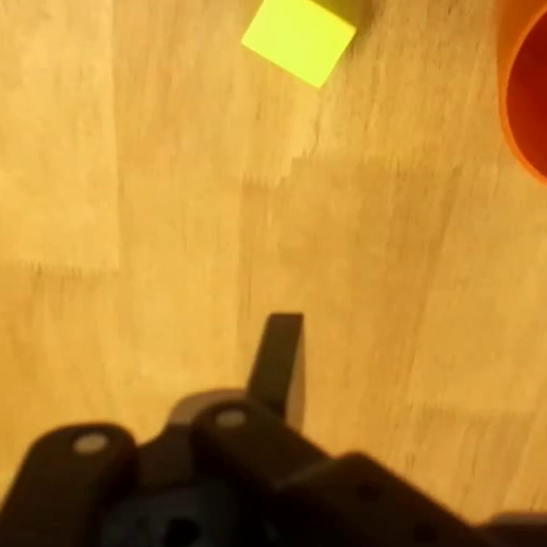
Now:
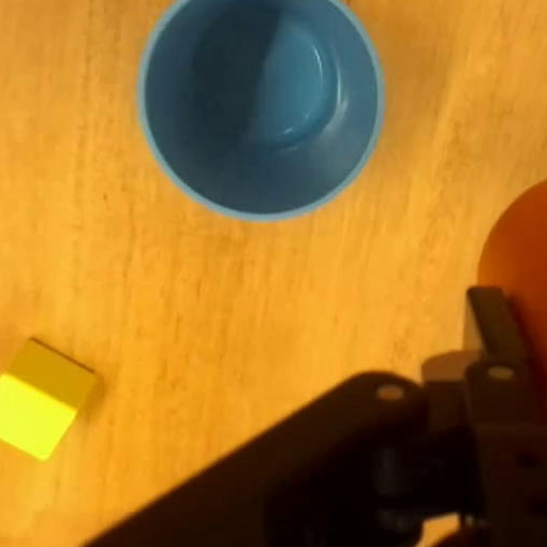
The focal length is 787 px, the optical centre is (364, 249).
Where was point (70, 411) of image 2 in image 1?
[348, 29]
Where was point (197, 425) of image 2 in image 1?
[472, 59]
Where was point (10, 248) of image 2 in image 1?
out of view
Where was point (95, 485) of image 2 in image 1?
[357, 129]
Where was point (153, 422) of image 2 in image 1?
[424, 55]
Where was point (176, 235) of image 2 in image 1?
out of view
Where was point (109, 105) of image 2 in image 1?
out of view
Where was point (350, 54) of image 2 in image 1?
out of view
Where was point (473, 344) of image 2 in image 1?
on the gripper
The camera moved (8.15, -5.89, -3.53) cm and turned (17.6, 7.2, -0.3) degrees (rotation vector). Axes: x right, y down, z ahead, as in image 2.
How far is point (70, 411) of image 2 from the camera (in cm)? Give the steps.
Same point in image 1: (348, 29)
Lens distortion: small
With the camera's turn undone = (348, 29) rotated by (-17.6, -7.2, 0.3) degrees = (250, 275)
Shift in x = 250 - 70 = 180 px
Pixels from centre = 250 - 364 = -114 px
Depth = (focal length * move right - pixels from centre * move ahead) / shift = (787 * 8.15 - (-114) * (-3.53)) / 180 = (6414.05 - 402.42) / 180 = 6011.63 / 180 = 33.4 cm
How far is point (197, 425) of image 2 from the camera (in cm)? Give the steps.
Same point in image 1: (472, 59)
Lens distortion: small
With the camera's turn undone = (472, 59) rotated by (-17.6, -7.2, 0.3) degrees = (371, 306)
Shift in x = 371 - 197 = 174 px
Pixels from centre = 371 - 364 = 7 px
Depth = (focal length * move right - pixels from centre * move ahead) / shift = (787 * 8.15 - 7 * (-3.53)) / 174 = (6414.05 - (-24.71)) / 174 = 6438.76 / 174 = 37.0 cm
